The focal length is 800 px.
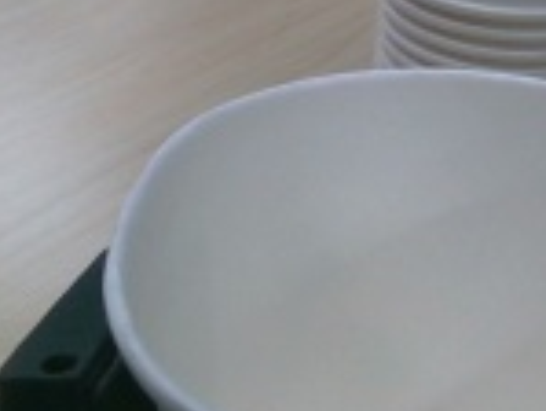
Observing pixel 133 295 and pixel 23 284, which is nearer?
pixel 133 295

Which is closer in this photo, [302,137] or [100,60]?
[302,137]

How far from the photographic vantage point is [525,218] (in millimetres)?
95

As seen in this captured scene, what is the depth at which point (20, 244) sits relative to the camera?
0.288 meters

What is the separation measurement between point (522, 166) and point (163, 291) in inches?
1.77

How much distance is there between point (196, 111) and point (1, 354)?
0.141 metres

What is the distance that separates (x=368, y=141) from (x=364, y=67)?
285 mm

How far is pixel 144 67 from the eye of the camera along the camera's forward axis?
0.380m

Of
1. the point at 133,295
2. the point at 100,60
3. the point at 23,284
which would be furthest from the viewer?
the point at 100,60

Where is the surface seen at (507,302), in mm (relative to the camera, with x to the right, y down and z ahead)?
(30, 12, 99)

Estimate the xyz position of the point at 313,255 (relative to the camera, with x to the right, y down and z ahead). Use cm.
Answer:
(0.5, 0.6, 9.7)

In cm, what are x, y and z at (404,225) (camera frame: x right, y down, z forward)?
(1.7, 0.3, 9.9)

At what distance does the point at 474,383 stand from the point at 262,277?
3.5cm

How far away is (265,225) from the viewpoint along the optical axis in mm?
94

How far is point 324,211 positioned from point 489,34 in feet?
0.397

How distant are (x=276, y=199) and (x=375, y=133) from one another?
0.015m

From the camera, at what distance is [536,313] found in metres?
0.096

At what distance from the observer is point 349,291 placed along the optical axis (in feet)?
0.330

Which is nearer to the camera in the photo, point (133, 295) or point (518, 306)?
point (133, 295)

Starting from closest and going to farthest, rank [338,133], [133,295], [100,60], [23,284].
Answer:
[133,295], [338,133], [23,284], [100,60]

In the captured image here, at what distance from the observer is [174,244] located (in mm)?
84

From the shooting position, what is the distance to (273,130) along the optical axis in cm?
9.2

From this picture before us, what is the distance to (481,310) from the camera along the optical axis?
101 millimetres
